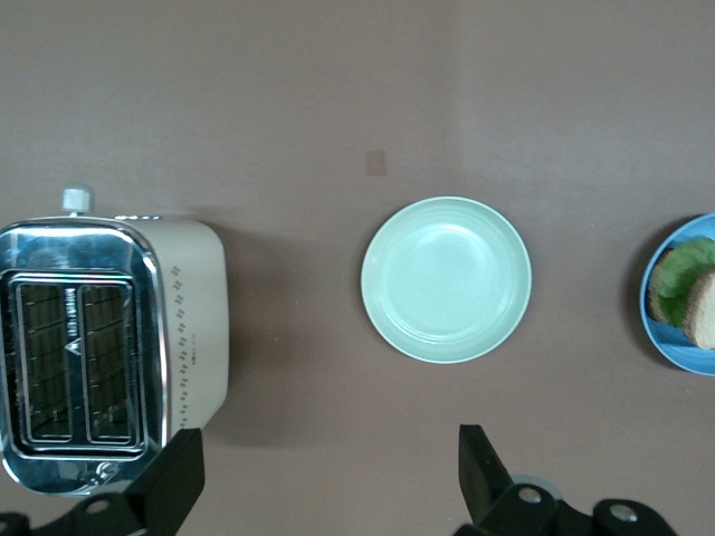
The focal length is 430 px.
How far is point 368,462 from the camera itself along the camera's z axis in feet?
1.853

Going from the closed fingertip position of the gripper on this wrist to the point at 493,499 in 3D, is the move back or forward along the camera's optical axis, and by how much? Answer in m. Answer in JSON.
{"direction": "back", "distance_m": 0.051}

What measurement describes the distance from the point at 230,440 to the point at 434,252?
14.11 inches

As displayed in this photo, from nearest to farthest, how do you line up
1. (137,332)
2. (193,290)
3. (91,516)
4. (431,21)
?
(91,516)
(137,332)
(193,290)
(431,21)

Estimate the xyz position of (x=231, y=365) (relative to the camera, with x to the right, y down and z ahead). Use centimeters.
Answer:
(-16.5, 11.9, 55.3)

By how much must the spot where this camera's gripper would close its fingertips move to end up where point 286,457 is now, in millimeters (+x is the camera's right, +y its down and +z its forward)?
(-87, 180, 402)

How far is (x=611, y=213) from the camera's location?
52.0 cm

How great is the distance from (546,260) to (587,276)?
0.054 metres

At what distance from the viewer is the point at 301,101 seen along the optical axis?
513mm

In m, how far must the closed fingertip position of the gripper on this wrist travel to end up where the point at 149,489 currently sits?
0.068

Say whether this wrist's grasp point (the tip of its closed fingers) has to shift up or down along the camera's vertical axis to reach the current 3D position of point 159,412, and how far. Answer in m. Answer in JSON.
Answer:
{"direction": "down", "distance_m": 0.060}

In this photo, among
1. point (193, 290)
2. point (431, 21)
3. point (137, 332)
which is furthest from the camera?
point (431, 21)

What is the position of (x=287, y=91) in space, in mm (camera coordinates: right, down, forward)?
(-87, -216, 512)

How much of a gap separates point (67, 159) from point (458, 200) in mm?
478

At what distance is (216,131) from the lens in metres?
0.519

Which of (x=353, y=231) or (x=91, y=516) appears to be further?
(x=353, y=231)

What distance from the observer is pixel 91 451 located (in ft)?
1.236

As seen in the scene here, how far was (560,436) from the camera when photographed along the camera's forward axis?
55.4cm

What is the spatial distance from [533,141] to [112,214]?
522 mm

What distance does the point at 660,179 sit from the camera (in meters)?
0.514

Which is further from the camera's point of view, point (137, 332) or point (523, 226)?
point (523, 226)

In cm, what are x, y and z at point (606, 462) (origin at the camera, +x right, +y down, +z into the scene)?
(31.8, 24.7, 55.7)

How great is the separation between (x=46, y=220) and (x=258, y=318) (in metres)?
0.253

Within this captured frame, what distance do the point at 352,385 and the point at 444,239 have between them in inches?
8.56

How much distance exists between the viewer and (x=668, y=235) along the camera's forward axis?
521 millimetres

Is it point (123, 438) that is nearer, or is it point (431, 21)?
point (123, 438)

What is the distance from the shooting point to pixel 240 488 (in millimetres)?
574
